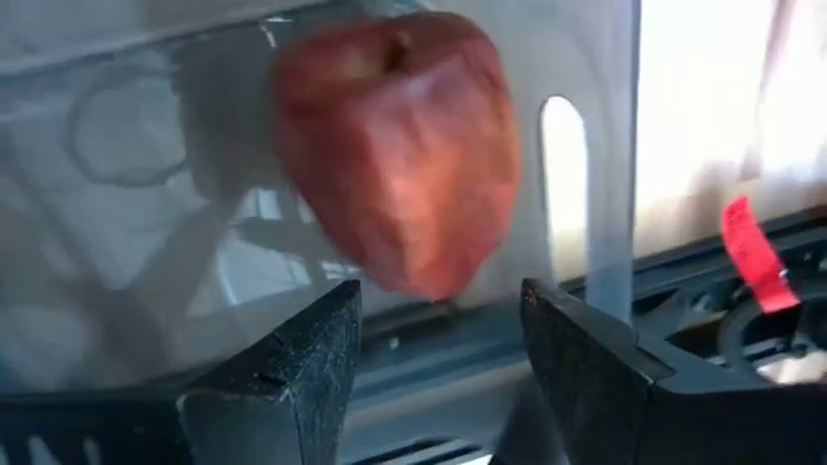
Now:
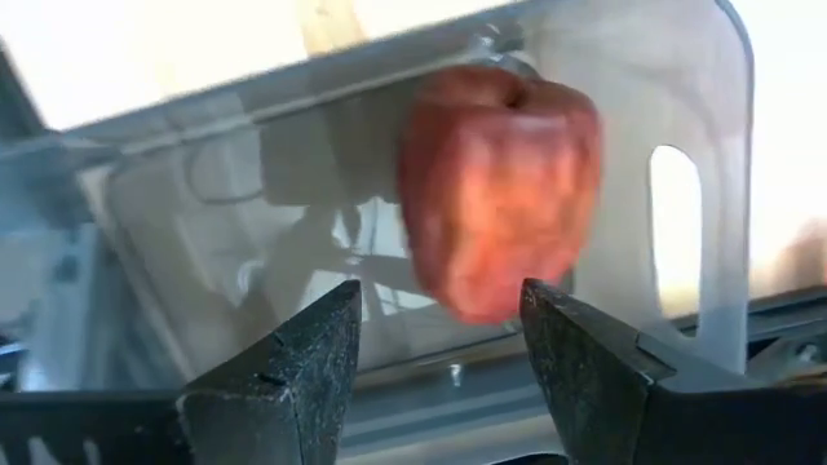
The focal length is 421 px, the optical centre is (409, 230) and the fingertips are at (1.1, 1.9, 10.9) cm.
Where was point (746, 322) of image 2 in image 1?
[631, 281]
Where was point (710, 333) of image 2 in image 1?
[597, 294]
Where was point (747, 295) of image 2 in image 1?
[632, 254]
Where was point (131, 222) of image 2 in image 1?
out of view
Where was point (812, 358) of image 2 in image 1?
[705, 307]
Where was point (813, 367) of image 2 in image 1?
[706, 316]
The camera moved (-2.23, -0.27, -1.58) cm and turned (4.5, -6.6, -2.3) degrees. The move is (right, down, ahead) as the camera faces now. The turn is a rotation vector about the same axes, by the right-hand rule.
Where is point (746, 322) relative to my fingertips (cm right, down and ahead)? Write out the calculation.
In image 1: (631, 281)
Lens distortion: too large to triangulate
Depth by eye ≈ 17.9 cm
Right of the camera ≈ 14.6 cm
Down from the camera ≈ 4.0 cm
From the fingertips = (right, down, depth) - fingertips = (14.6, 4.0, 17.9) - (1.1, 1.9, 10.9) = (13.5, 2.1, 7.0) cm
Between the fingers? no
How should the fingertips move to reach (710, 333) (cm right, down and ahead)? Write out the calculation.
In image 1: (597, 294)
Lens distortion: too large to triangulate
Depth by eye ≈ 18.6 cm
Right of the camera ≈ 13.5 cm
Down from the camera ≈ 4.6 cm
From the fingertips = (right, down, depth) - fingertips = (13.5, 4.6, 18.6) - (1.1, 1.9, 10.9) = (12.4, 2.7, 7.7) cm
Between the fingers? no
